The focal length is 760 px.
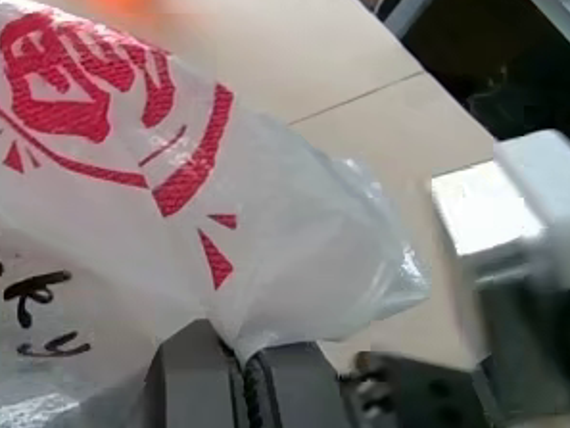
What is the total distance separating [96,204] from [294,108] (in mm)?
333

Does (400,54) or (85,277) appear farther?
(400,54)

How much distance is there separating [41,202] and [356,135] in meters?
0.360

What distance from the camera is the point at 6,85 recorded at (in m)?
0.103

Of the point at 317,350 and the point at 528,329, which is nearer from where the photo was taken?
the point at 317,350

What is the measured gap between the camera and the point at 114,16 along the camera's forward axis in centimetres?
37.7

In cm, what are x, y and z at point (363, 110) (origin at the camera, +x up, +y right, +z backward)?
(6.2, 4.6, -48.1)

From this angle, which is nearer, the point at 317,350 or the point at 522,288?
the point at 317,350

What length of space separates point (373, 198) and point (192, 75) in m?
0.032

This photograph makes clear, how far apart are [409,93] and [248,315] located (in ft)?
1.517

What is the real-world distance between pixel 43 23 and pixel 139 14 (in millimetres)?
298

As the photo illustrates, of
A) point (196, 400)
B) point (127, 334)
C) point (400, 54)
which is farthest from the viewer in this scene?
point (400, 54)

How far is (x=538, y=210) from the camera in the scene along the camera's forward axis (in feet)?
0.429

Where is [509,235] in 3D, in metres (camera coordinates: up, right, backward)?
(-0.004, 0.035, -0.129)

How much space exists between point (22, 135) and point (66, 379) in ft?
0.113

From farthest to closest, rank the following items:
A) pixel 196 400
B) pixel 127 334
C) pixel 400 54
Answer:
pixel 400 54 > pixel 127 334 > pixel 196 400

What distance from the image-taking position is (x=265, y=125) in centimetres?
11.1

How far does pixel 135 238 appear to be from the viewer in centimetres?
10.3

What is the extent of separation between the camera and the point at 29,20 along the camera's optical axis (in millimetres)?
106

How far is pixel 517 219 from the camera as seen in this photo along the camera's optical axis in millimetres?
131

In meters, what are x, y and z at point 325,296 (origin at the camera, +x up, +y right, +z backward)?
(-0.011, 0.005, -0.099)

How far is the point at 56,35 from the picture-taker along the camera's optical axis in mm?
107

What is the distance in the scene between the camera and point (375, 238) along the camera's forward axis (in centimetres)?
10.6
